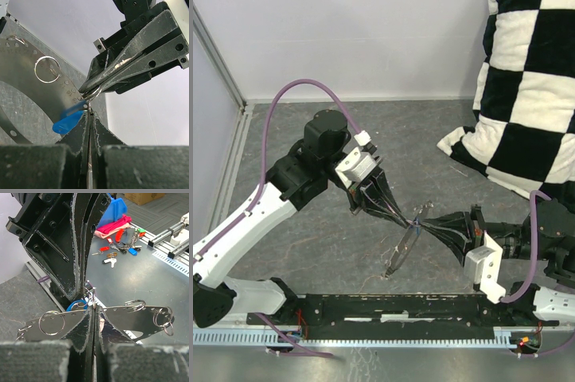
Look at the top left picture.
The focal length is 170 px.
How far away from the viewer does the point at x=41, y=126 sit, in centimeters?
Somewhere near 58.0 centimeters.

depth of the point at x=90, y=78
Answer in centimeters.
18.7 centimeters.

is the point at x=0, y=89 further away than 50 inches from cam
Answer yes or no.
No.

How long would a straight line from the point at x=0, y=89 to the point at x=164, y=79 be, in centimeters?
The distance is about 77.8 centimeters.

